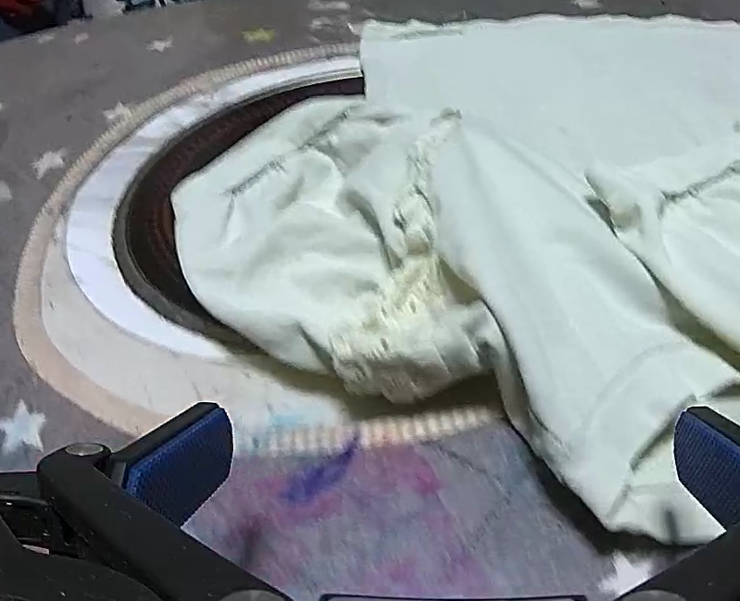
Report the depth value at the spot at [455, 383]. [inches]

Approx. 8.4 inches

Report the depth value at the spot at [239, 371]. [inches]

Approx. 9.0 inches

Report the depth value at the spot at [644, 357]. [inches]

Approx. 7.4 inches

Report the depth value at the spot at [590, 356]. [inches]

Approx. 7.4 inches

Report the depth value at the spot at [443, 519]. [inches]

Approx. 7.0 inches

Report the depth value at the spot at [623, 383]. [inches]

Approx. 7.1 inches

